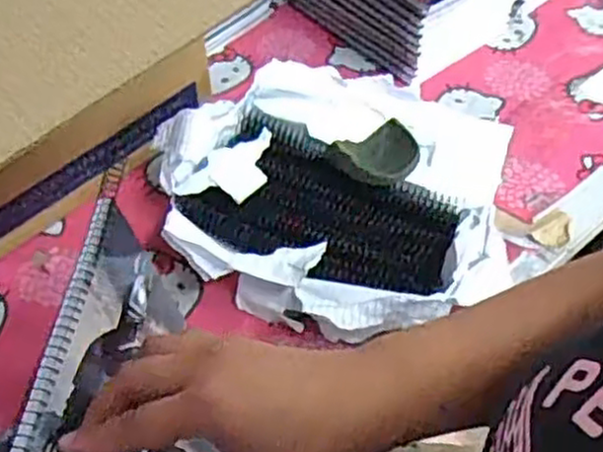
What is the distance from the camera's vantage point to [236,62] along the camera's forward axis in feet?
2.694

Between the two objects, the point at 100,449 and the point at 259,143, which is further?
the point at 259,143

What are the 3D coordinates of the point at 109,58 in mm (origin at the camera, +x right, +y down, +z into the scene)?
(-116, -100, 441)

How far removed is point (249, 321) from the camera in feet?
2.057

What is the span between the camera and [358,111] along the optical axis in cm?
70.6

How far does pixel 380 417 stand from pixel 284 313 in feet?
0.876

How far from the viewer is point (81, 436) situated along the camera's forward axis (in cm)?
35.5

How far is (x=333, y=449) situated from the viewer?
347mm

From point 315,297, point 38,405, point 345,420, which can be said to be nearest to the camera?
point 345,420

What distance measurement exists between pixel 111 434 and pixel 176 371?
0.043m

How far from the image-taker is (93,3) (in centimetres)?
45.9

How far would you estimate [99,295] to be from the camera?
0.439 metres

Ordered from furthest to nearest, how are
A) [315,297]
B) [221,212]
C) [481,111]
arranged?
1. [481,111]
2. [221,212]
3. [315,297]

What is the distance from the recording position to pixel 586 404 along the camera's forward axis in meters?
0.264

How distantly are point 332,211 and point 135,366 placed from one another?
1.072ft

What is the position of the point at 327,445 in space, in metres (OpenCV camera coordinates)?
(0.012, 0.102, 0.346)

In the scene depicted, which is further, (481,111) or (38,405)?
(481,111)

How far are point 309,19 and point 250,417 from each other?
0.628 m

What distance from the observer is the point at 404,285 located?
24.02 inches

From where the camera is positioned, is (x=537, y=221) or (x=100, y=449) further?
(x=537, y=221)

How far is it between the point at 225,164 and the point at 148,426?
345 millimetres

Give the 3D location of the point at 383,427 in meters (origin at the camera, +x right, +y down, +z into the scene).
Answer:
(0.039, 0.095, 0.353)

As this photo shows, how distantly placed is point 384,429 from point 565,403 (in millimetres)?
103
